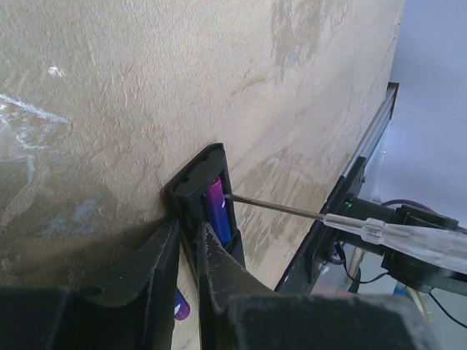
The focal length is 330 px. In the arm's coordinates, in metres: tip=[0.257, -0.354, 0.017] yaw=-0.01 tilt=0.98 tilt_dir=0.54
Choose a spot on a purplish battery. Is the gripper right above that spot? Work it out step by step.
Purplish battery: at (219, 209)
Spot straight below the gripper: (187, 228)
Error right in the picture ≈ 0.020 m
Error up in the picture ≈ 0.002 m
Picture right, in the arm's axes = (cos(yaw), sin(yaw)) = (cos(-0.01), sin(-0.01)) = (1.000, -0.010)
Picture up, in the arm's axes = (-sin(yaw), cos(yaw)) = (0.010, 1.000)
Move = error right * picture right + error up * picture up = 0.020 * (1.000, -0.010) + 0.002 * (0.010, 1.000) = (0.020, 0.002) m
New position = tip + move = (0.257, -0.354) + (0.020, 0.002) = (0.277, -0.352) m
Distance to move = sqrt(0.020^2 + 0.002^2) = 0.02010 m
Lined up (within 0.02 m)? 0.02010 >= 0.02, so no
